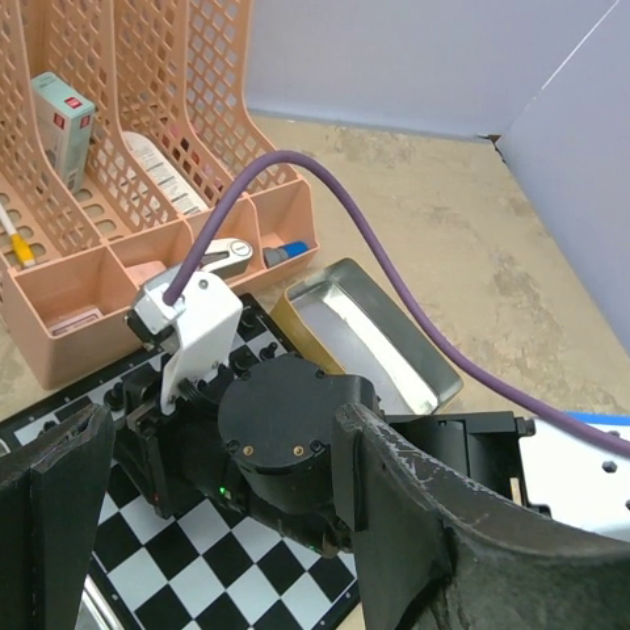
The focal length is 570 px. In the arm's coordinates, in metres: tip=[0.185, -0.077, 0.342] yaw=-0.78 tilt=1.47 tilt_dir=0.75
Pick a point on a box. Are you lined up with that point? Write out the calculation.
Box: pixel (63, 108)
Going straight down, the gripper lands at: (90, 612)
Error right in the picture ≈ -0.100 m
Error up in the picture ≈ 0.379 m
Picture right, in the arm's axes = (cos(yaw), sin(yaw)) = (cos(-0.78), sin(-0.78)) = (0.711, -0.703)
Picture up, in the arm's axes = (-sin(yaw), cos(yaw)) = (0.703, 0.711)
Move = error right × picture right + error up × picture up = -0.100 × (0.711, -0.703) + 0.379 × (0.703, 0.711) = (0.195, 0.340) m
Target = tip + move = (0.185, -0.077) + (0.195, 0.340) = (0.380, 0.263) m
Distance to move = √(0.195² + 0.340²) = 0.392 m
Lined up (within 0.02 m)? 0.392 ≥ 0.02, so no
